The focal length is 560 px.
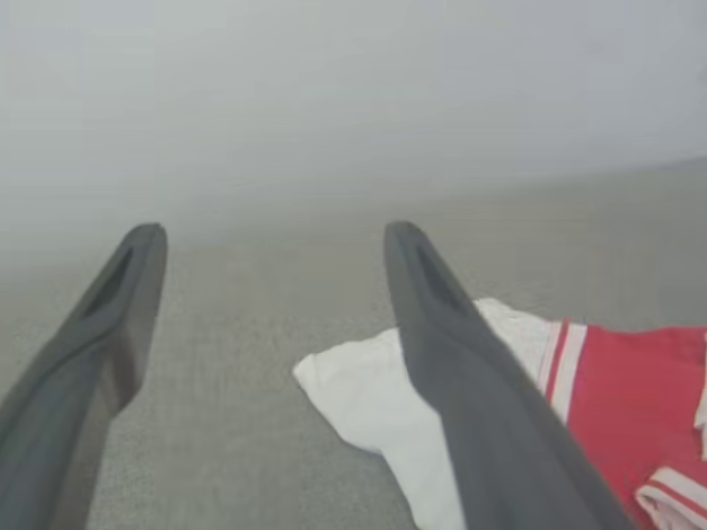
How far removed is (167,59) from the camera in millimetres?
500

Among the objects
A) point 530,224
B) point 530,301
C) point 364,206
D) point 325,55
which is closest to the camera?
point 530,301

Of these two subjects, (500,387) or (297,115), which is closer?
(500,387)

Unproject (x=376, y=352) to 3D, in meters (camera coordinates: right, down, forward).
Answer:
(0.012, 0.050, 0.330)

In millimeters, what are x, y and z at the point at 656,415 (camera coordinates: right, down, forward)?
(150, 74, 295)

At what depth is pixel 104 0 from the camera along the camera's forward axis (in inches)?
17.76

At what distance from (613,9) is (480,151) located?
0.721 ft

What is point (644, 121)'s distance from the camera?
2.436ft

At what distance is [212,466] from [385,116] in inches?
17.66

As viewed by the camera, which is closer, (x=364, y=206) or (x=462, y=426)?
(x=462, y=426)

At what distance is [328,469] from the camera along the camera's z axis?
270 millimetres

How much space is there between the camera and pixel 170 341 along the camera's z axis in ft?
1.10

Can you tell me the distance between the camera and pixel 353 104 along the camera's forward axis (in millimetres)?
592

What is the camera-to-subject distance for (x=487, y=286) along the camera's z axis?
38.7 centimetres

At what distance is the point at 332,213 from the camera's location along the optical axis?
66.5cm

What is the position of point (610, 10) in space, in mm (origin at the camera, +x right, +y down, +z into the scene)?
(298, -294, 628)

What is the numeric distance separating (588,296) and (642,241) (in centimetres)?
9.7

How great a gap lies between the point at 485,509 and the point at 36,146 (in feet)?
1.86

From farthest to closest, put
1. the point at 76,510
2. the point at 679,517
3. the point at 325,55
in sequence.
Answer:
1. the point at 325,55
2. the point at 679,517
3. the point at 76,510

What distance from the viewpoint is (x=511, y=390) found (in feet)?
0.24

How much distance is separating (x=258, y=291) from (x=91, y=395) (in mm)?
310

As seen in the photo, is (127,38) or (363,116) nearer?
(127,38)

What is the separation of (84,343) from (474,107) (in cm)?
63.2
